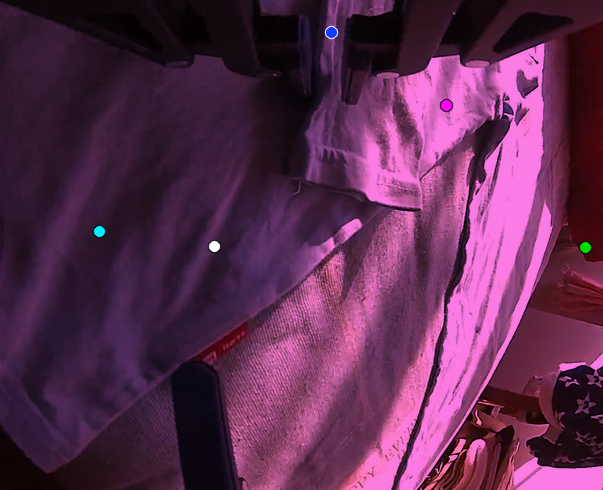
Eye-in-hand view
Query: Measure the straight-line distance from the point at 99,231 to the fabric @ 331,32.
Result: 11.2 centimetres
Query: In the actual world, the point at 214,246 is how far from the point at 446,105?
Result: 16.3 centimetres
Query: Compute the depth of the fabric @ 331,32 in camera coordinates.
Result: 14.4 centimetres
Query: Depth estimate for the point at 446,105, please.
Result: 22.2 centimetres
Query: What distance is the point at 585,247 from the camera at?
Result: 77.7 centimetres
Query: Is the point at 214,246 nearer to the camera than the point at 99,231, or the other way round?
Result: the point at 99,231
